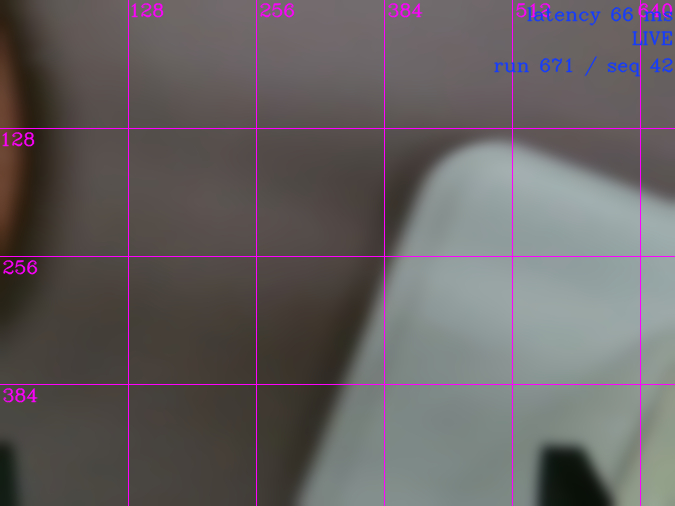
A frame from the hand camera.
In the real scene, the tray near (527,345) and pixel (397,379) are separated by 0.066 metres, point to point.
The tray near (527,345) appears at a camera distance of 0.437 metres.
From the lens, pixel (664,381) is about 0.438 metres away.
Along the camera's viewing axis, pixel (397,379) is 0.446 metres out.
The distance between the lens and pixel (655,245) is 0.420 metres.
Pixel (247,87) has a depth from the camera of 0.413 metres.
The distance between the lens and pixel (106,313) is 0.446 metres.
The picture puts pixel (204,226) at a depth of 0.432 metres.
